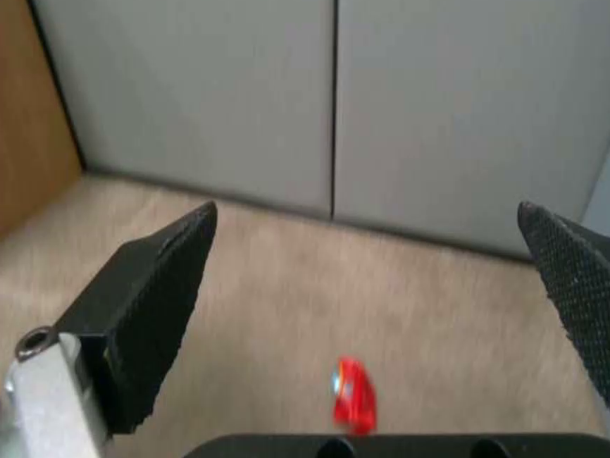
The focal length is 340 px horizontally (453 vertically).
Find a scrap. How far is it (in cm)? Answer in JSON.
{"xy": [353, 393], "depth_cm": 42.5}
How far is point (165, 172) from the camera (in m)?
0.71
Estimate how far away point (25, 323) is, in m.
0.49
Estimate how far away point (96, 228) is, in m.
0.62
